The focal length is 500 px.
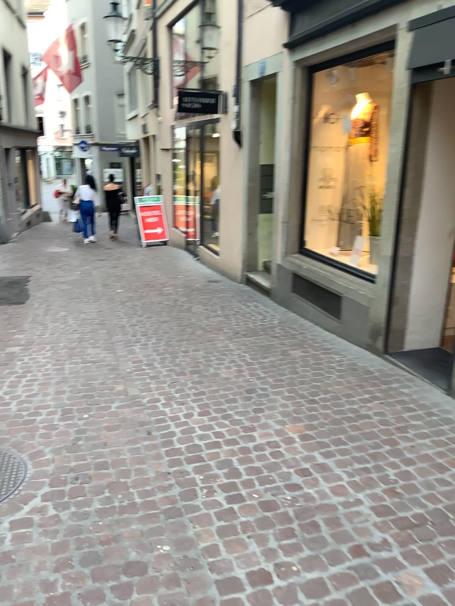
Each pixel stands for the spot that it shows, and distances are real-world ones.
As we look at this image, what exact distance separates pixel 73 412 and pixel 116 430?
0.43 meters

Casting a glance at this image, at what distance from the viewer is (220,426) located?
3.19m

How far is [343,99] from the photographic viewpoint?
4828 mm

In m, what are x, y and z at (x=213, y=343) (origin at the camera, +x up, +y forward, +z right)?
(-0.45, 4.78, -0.13)

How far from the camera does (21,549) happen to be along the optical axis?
212 cm

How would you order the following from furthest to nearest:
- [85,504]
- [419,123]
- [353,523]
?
1. [419,123]
2. [85,504]
3. [353,523]

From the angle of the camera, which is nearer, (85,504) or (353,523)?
(353,523)

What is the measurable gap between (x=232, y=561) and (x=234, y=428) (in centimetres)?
112

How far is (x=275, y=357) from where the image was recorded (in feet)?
14.4

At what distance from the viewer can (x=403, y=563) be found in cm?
201

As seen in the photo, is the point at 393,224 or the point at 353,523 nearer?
the point at 353,523

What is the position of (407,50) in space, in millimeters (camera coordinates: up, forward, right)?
(1780, 3625, 1305)

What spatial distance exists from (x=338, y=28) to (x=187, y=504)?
13.2 feet

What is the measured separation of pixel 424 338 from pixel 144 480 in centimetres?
278

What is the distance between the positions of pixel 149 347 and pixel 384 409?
87.7 inches

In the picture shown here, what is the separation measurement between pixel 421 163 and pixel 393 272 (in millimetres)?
870

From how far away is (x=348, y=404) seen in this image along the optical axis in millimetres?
3412

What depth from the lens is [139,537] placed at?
220cm

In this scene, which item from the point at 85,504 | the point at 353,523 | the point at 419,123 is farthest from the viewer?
the point at 419,123

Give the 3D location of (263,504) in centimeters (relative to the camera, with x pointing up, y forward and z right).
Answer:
(-100, 241, 17)

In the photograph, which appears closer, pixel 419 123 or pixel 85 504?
pixel 85 504

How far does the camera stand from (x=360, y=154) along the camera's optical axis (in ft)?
15.4

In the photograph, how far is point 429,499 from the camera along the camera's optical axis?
2.41 metres
